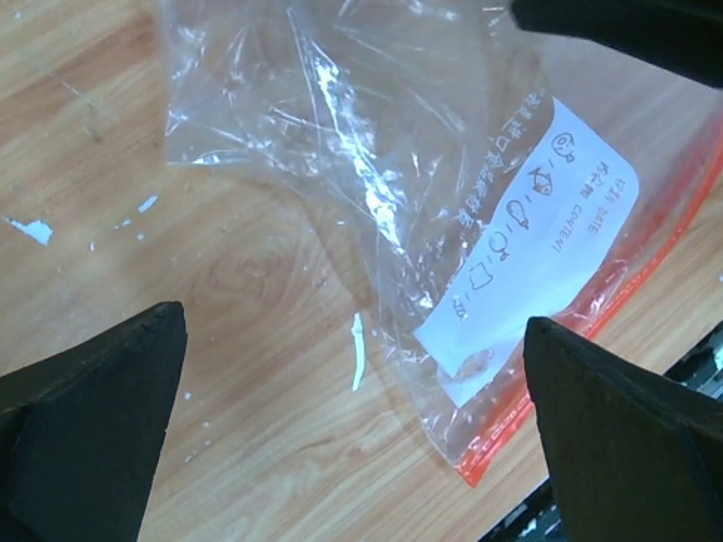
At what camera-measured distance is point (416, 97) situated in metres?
0.254

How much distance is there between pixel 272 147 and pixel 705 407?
7.41 inches

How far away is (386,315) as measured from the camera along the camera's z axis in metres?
0.256

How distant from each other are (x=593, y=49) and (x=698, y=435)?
0.249 m

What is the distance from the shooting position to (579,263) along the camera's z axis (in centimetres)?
26.6

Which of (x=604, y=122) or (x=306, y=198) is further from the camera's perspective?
(x=604, y=122)

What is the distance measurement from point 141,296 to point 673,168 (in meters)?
0.262

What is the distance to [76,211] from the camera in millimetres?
219

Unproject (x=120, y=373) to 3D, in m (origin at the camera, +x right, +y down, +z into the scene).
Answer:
(-0.046, 0.019, 0.109)

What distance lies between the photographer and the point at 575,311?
0.277 metres

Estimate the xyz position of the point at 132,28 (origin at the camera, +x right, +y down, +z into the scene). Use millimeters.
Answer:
(-89, -94, 221)

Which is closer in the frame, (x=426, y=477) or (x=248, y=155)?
(x=248, y=155)

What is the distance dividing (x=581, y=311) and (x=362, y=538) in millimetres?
145

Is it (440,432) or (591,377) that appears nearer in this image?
(591,377)

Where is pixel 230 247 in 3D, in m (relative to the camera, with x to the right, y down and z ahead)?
(-0.053, -0.010, 0.236)

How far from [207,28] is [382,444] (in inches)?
7.49

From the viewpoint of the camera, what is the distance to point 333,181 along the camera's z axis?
24.6 centimetres

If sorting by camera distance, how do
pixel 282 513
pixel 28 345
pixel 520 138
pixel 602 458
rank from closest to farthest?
pixel 602 458 → pixel 28 345 → pixel 282 513 → pixel 520 138

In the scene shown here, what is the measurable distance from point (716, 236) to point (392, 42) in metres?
0.199

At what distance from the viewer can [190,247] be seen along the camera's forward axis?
232mm

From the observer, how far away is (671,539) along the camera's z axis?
0.262 ft

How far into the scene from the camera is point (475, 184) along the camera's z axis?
0.866 feet

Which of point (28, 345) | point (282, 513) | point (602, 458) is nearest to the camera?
point (602, 458)
